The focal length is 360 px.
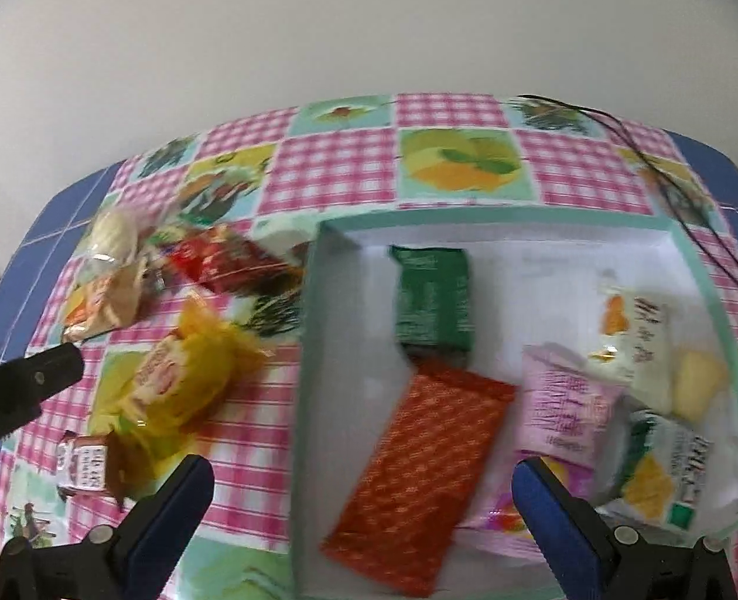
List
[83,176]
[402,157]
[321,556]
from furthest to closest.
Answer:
[83,176], [402,157], [321,556]

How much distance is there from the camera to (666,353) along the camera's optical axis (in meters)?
0.165

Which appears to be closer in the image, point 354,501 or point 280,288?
point 354,501

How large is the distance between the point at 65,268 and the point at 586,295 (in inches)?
21.43

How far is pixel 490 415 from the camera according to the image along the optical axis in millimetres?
170

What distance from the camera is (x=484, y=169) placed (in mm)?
294

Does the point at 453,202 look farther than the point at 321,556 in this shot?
Yes

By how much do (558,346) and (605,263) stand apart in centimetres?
8.8

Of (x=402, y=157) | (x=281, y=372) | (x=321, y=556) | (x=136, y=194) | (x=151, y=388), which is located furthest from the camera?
(x=136, y=194)

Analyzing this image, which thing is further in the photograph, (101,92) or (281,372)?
(101,92)

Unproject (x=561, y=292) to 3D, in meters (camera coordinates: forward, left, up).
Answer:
(0.218, -0.129, 0.009)

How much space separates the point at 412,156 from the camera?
0.314 meters

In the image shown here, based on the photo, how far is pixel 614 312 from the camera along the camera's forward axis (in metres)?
0.183

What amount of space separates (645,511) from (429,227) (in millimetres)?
219

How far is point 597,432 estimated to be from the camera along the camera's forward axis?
13.2cm

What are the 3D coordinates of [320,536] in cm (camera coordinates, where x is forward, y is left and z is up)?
(15.3, 2.4, -11.8)

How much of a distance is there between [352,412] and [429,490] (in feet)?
0.202

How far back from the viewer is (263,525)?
163mm

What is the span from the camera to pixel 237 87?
0.401 m

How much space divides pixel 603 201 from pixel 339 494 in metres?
0.309

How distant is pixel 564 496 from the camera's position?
0.074 metres

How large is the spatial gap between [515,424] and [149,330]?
0.894 ft

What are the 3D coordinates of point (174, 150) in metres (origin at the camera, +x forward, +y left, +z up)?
(0.413, 0.260, 0.215)
